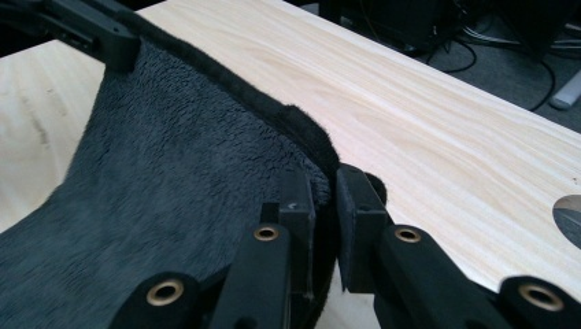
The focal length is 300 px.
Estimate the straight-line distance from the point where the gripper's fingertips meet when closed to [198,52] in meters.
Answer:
0.088

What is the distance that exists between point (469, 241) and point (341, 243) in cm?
15.1

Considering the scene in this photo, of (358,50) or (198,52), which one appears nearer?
(198,52)

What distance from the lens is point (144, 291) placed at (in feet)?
0.179

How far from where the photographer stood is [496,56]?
1.504 m

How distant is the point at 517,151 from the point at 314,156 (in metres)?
0.220

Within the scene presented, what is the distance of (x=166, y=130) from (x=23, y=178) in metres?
0.170

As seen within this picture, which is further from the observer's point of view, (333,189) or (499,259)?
(499,259)

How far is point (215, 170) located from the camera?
0.513ft

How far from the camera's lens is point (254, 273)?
0.057 metres

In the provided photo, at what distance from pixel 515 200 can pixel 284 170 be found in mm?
195

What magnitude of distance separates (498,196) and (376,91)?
0.141 m

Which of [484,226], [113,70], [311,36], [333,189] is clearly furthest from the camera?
[311,36]

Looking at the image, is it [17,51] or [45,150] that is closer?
[45,150]

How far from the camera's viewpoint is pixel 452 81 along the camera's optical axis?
29.7 cm

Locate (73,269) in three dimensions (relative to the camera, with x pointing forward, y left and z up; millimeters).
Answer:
(183, 134, -65)

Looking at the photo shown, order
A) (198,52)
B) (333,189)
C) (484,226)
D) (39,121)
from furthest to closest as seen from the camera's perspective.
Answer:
(39,121)
(484,226)
(198,52)
(333,189)

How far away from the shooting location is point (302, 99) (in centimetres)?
29.0

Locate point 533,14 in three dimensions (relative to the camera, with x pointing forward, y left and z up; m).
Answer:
(1.254, -1.032, 0.635)

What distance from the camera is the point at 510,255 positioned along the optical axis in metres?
0.185

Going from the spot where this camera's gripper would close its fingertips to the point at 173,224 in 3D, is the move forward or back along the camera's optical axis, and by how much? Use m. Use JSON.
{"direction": "forward", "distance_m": 0.063}

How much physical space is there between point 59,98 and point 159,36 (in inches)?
9.25

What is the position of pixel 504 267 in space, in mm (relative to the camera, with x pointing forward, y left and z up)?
(180, -131, -63)

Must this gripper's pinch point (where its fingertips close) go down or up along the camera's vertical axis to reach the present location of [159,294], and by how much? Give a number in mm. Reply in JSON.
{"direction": "down", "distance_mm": 18}

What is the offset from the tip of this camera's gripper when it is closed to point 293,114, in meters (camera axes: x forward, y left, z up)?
(0.006, 0.007, 0.026)

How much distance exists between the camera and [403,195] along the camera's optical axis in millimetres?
216

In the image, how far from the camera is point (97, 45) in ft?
0.514
